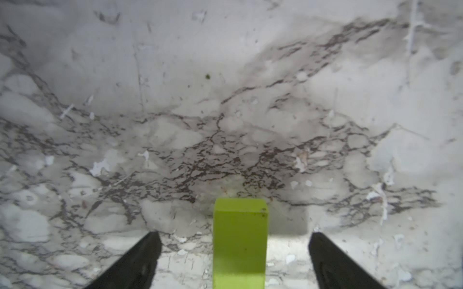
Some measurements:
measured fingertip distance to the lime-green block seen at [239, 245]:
0.008 m
